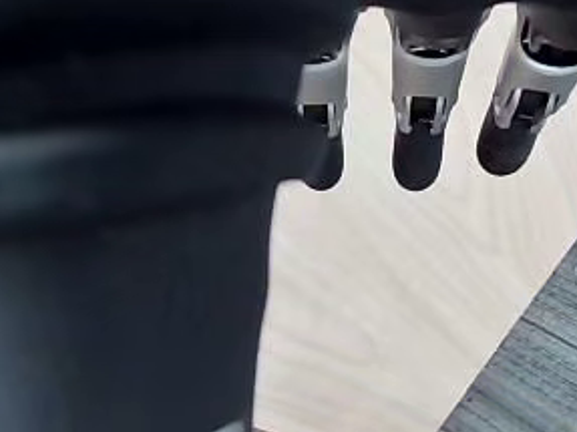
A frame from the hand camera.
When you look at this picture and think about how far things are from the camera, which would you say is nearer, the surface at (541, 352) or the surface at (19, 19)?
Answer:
surface at (19, 19)
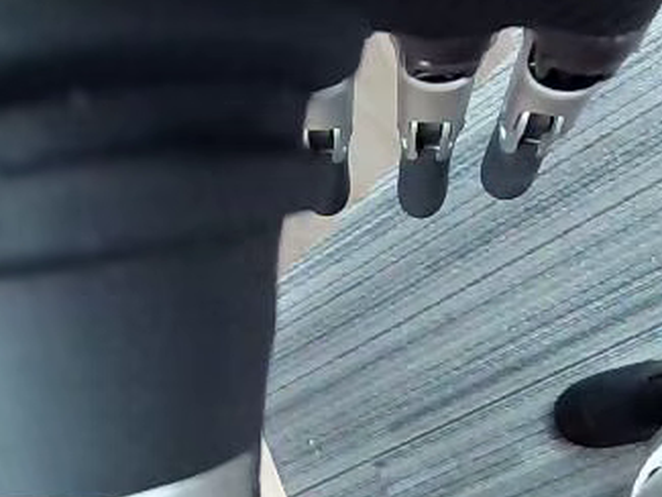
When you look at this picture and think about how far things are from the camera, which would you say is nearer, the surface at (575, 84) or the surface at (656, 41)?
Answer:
surface at (575, 84)
